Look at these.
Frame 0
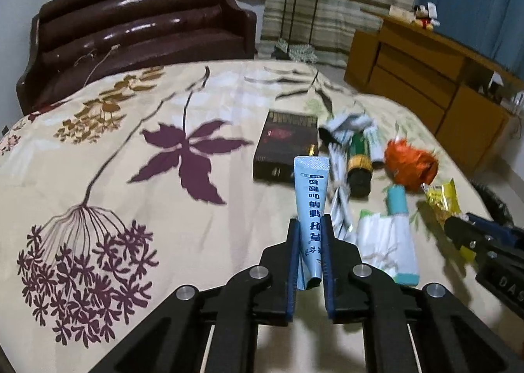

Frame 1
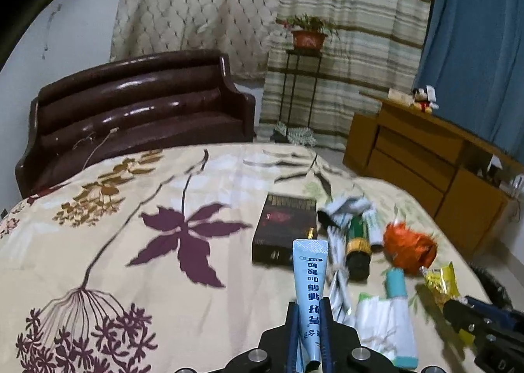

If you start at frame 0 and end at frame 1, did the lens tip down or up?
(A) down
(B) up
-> (B)
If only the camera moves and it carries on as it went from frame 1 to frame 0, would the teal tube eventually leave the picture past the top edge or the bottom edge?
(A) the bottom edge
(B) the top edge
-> (B)
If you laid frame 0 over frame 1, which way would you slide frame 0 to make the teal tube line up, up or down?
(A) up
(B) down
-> (B)
